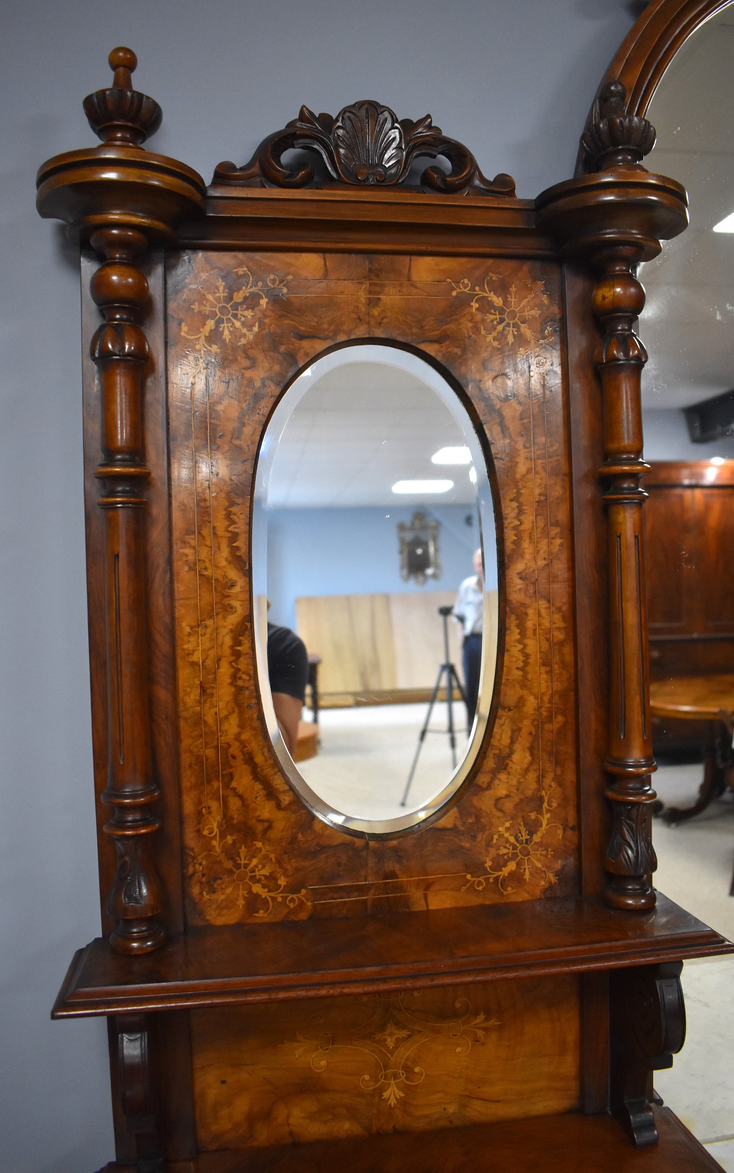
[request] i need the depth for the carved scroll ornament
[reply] 108.0 cm.
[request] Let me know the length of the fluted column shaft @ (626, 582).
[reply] 69.0 cm.
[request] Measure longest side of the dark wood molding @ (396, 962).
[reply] 62.3 cm.
